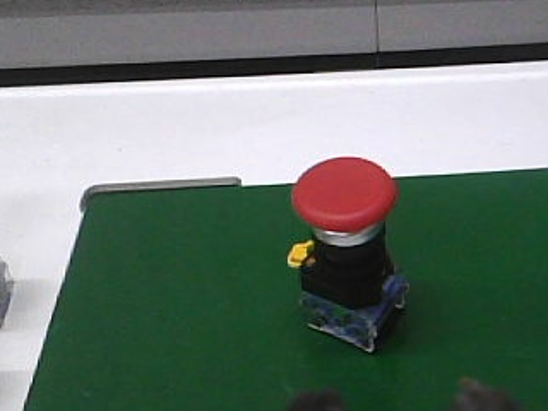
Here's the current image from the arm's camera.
1. Estimate the camera's range to the red button at column 348, row 194. Report lengths in cm. Tell me briefly.
Maybe 30.7 centimetres.
2. Looking at the picture, what's the actual width of the red button at column 348, row 194 (cm)? Tell me briefly.
Looks like 3.9 centimetres.
